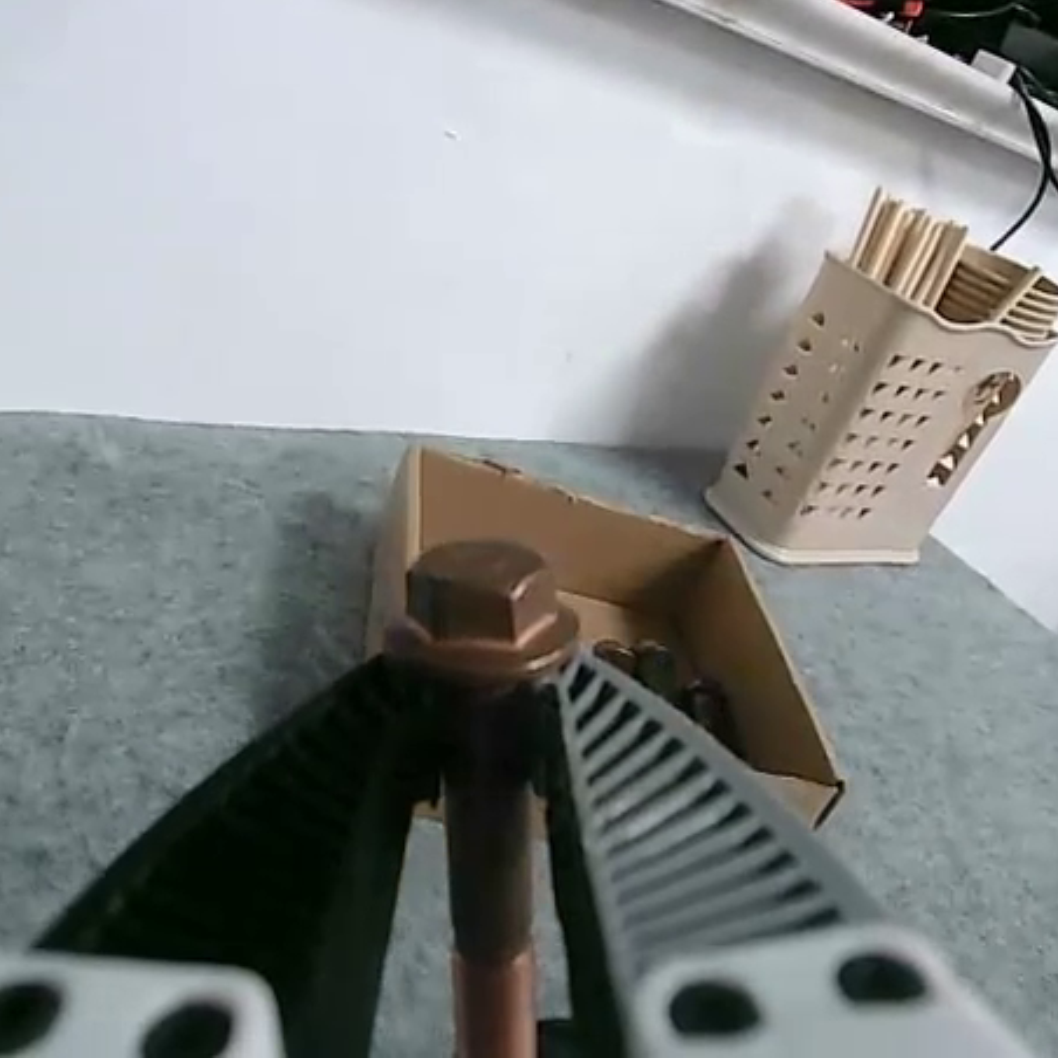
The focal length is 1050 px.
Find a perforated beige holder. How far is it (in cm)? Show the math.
Pixel: (897, 415)
Opposite edges: (804, 562), (935, 311)
Apparent span = √((935 − 804)² + (562 − 311)²) = 283 px
Actual span ≈ 15.5 cm
Distance = focal length × actual span ÷ apparent span = 1050 × 15.5 ÷ 283 = 57.5 cm
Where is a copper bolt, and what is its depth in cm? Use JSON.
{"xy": [483, 804], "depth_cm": 12.0}
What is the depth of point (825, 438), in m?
0.55
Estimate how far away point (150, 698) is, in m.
0.33
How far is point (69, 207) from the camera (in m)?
0.40
